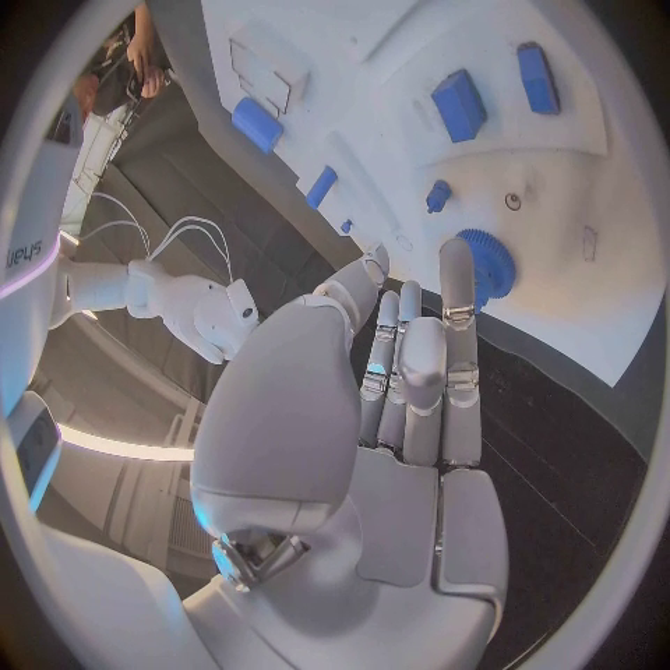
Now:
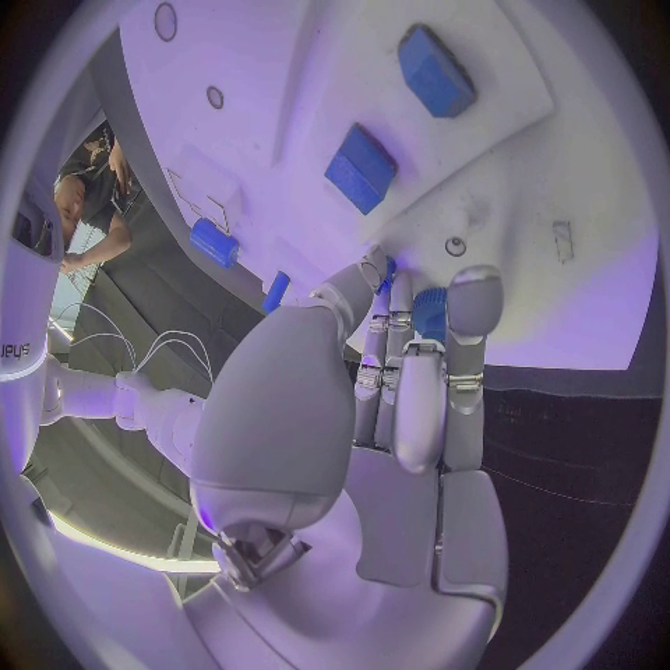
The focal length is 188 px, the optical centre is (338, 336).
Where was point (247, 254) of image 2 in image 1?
[291, 144]
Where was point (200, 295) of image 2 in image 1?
[215, 187]
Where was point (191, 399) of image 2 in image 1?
[211, 286]
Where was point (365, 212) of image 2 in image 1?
[454, 140]
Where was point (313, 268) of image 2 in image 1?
[366, 172]
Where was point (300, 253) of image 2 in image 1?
[358, 154]
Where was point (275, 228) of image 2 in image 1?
[338, 123]
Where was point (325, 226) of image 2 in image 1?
[397, 137]
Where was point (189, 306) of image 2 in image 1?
[202, 198]
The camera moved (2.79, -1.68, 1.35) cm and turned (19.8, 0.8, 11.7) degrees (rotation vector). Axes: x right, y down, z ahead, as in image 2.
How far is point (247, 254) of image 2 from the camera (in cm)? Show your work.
Same point in image 1: (291, 144)
Lens distortion: too large to triangulate
Estimated depth ~ 23.5 cm
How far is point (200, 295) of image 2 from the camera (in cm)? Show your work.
Same point in image 1: (215, 187)
Lens distortion: too large to triangulate
Estimated depth ~ 108.4 cm
